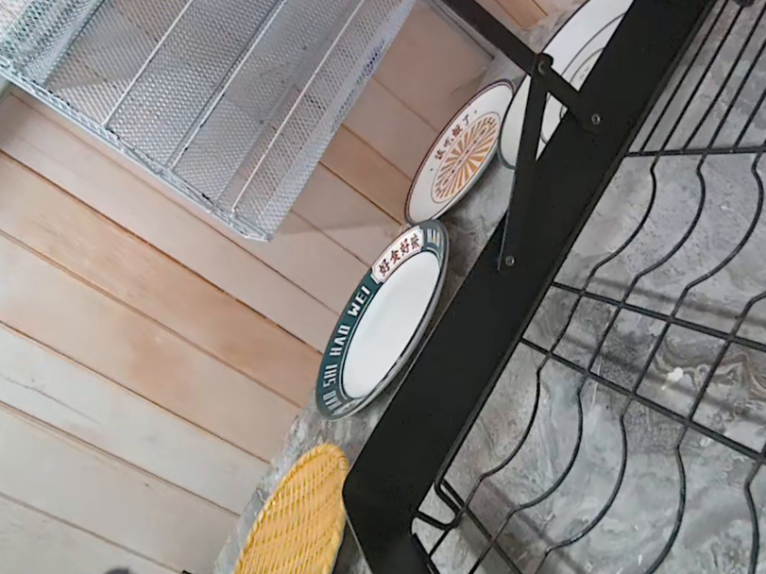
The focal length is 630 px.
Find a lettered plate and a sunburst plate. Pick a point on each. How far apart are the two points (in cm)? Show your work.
Lettered plate: at (390, 323), depth: about 60.9 cm
Sunburst plate: at (461, 144), depth: about 72.8 cm
Difference in the image plane: about 19.1 cm
Depth difference = 72.8 - 60.9 = 11.9 cm
Distance = sqrt(difference in the image plane^2 + depth difference^2) = sqrt(19.1^2 + 11.9^2) = 22.5 cm
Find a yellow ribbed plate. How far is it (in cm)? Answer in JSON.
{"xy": [279, 567], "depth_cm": 51.2}
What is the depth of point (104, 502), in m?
0.694
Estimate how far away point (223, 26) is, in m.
0.619
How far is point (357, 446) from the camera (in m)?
0.540
